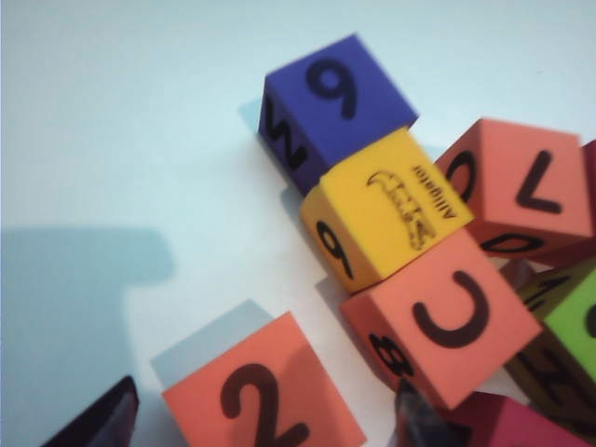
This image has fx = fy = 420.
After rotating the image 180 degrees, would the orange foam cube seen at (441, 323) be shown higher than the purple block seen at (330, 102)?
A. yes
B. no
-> A. yes
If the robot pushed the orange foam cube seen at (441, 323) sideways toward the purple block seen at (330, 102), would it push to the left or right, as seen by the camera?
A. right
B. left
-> B. left
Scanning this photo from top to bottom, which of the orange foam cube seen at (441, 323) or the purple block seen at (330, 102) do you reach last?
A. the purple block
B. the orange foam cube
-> B. the orange foam cube
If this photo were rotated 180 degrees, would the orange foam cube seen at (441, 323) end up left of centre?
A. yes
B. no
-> A. yes
